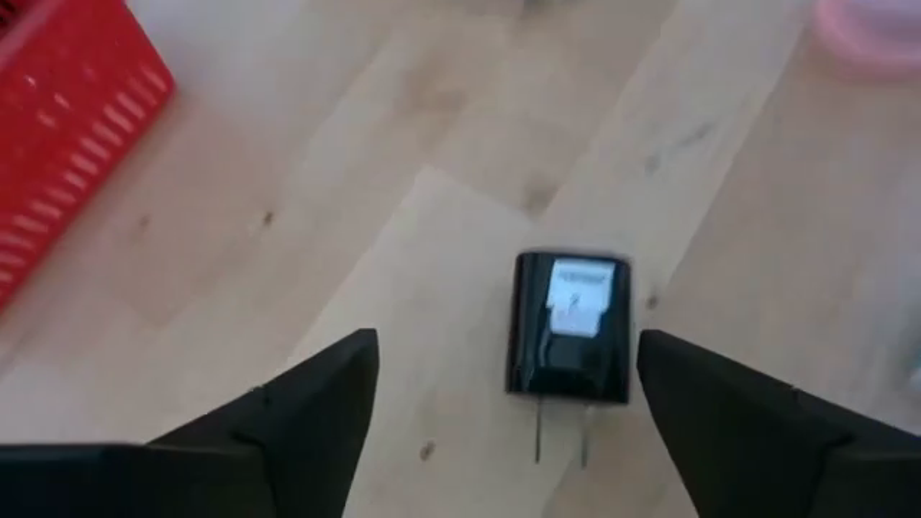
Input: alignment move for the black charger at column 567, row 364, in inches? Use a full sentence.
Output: The gripper is lined up with the black charger at column 567, row 364 once it moves 0.6 inches to the right and 0.2 inches down.
